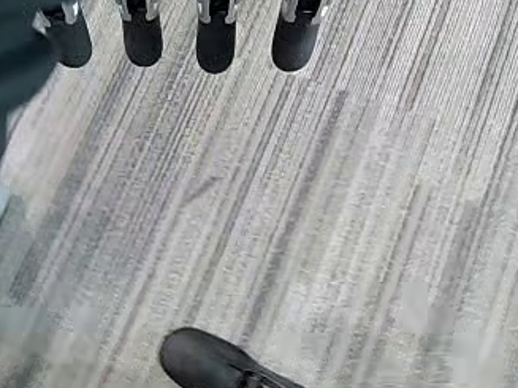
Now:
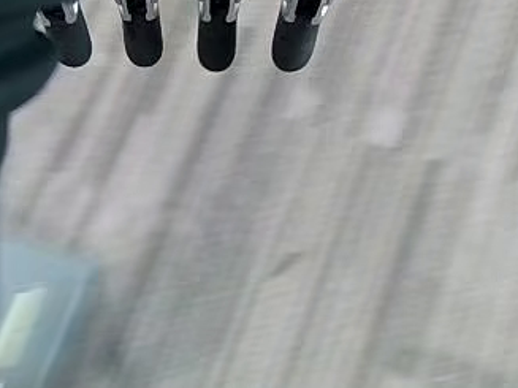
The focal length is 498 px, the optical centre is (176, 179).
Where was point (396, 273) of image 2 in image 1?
[305, 191]
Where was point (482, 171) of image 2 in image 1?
[380, 100]
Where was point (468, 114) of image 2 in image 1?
[370, 48]
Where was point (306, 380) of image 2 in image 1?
[222, 291]
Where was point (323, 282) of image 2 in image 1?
[240, 201]
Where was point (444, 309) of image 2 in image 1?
[344, 223]
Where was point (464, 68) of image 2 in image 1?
[369, 5]
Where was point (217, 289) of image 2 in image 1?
[139, 210]
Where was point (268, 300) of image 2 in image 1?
[188, 219]
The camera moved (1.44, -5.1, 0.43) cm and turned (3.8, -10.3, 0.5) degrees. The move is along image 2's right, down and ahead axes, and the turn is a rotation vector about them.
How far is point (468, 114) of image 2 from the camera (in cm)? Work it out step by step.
Same point in image 1: (370, 48)
Lens distortion: small
Corrected for the turn = (370, 48) rotated by (-3.8, 10.3, -0.5) degrees = (477, 70)
Parallax in y = 70 − 114 = -44 px
Pixels from centre = 70 − 179 = -109 px
Depth = (focal length × move down − pixels from centre × move ahead) ÷ parallax = (498 × (-5.1) − (-109) × 0.43) ÷ (-44) = (-2539.8 − (-46.87)) ÷ (-44) = -2492.93 ÷ (-44) = 56.7 cm
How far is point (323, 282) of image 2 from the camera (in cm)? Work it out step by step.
Same point in image 1: (240, 201)
Lens distortion: small
Corrected for the turn = (240, 201) rotated by (-3.8, 10.3, -0.5) degrees = (335, 235)
Parallax in y = 235 − 282 = -47 px
Pixels from centre = 235 − 179 = 56 px
Depth = (focal length × move down − pixels from centre × move ahead) ÷ parallax = (498 × (-5.1) − 56 × 0.43) ÷ (-47) = (-2539.8 − 24.08) ÷ (-47) = -2563.88 ÷ (-47) = 54.6 cm
